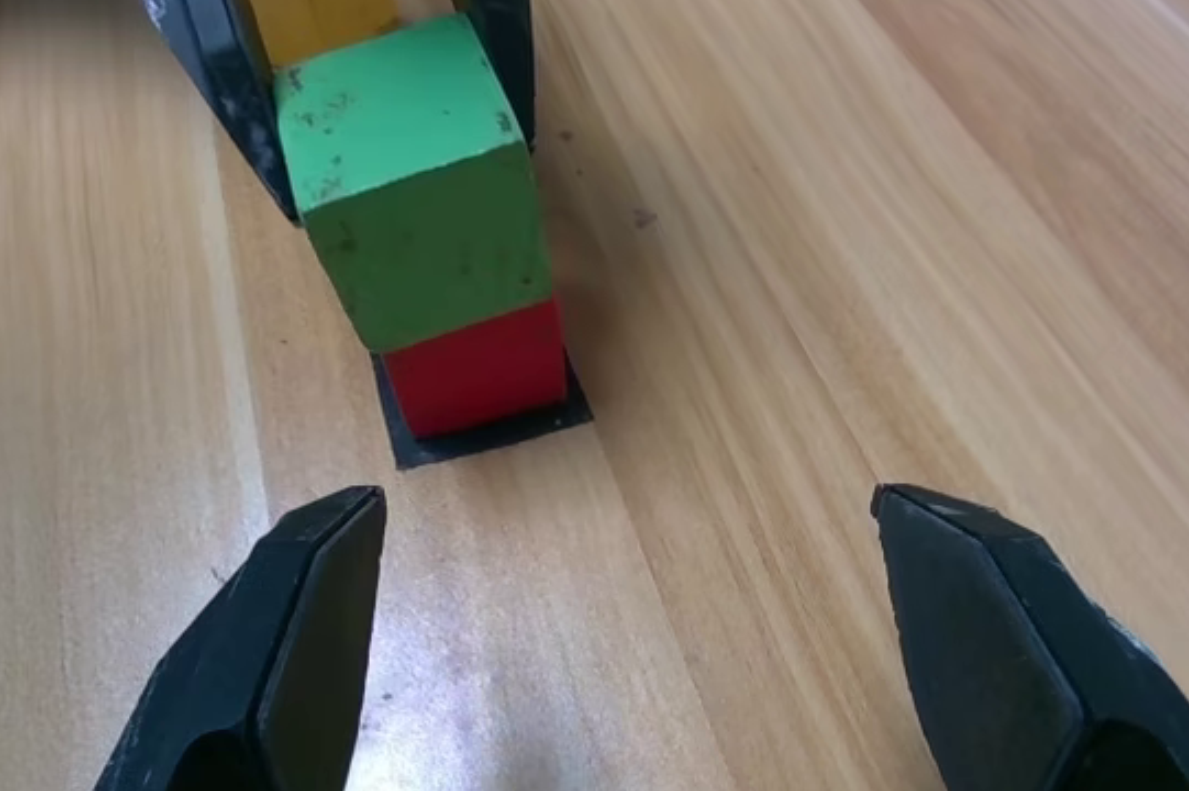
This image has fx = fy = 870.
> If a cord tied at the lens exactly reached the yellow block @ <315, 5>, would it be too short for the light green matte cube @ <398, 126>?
No.
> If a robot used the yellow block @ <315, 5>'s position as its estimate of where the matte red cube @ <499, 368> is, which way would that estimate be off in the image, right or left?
Left.
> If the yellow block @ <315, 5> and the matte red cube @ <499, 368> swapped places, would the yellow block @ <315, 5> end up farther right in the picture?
Yes.
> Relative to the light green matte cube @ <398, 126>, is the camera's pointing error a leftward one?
No.
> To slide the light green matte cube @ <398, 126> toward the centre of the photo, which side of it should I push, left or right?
Left.
